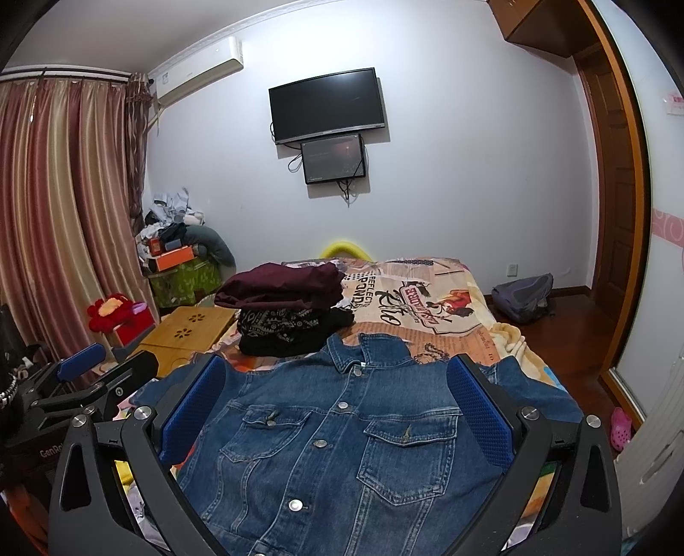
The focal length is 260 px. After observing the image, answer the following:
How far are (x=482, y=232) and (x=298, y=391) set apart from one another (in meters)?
1.643

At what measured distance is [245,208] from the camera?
1.816 meters

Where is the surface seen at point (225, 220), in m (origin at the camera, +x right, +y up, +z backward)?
(-0.833, 0.484, -1.878)

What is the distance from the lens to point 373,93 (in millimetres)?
1326

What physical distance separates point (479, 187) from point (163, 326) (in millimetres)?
1958

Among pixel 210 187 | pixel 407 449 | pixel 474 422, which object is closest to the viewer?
pixel 474 422

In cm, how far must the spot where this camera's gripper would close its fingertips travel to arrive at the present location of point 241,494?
28.2

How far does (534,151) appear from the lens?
1.272 metres

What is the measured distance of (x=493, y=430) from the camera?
69 mm

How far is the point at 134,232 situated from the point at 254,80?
1550 mm

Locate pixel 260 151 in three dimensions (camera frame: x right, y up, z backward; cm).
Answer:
(-51.6, 93.0, -164.5)

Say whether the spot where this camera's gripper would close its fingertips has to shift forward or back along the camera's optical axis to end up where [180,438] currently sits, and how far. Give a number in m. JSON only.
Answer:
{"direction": "back", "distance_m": 0.061}

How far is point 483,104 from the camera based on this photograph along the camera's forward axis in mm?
1242

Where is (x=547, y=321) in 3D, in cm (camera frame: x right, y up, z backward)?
(146.1, -25.8, -134.6)

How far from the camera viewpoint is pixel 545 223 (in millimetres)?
1438

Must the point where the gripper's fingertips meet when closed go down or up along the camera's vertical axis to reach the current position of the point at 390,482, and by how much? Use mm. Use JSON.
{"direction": "down", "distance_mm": 196}

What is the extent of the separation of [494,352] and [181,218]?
202.3 centimetres

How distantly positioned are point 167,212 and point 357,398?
2.056 metres

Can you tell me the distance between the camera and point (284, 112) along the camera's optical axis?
145.5 centimetres

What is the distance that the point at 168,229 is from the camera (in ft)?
5.088

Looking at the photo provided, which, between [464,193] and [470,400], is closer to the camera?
[470,400]

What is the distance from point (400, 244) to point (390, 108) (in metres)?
0.928

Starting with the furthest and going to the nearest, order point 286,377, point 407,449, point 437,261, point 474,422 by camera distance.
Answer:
point 437,261 > point 286,377 > point 407,449 > point 474,422

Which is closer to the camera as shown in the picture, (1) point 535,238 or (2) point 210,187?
(1) point 535,238

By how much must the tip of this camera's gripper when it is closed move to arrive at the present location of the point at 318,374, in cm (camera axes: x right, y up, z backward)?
(-3.2, -14.9, -38.6)

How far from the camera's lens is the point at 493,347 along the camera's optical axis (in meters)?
0.463

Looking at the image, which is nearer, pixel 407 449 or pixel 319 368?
pixel 407 449
